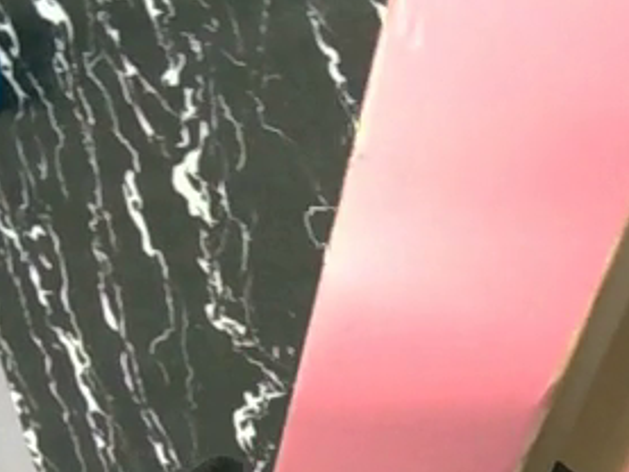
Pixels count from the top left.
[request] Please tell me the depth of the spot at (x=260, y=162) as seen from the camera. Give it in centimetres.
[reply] 54.2 centimetres.
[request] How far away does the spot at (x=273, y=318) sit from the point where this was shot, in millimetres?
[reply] 565 millimetres.
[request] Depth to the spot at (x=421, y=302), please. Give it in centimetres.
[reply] 10.3 centimetres.
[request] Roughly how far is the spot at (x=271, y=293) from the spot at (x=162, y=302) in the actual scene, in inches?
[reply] 3.7 inches.
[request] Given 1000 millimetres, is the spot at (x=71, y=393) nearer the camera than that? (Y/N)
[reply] Y.
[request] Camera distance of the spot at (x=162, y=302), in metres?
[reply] 0.626 metres.
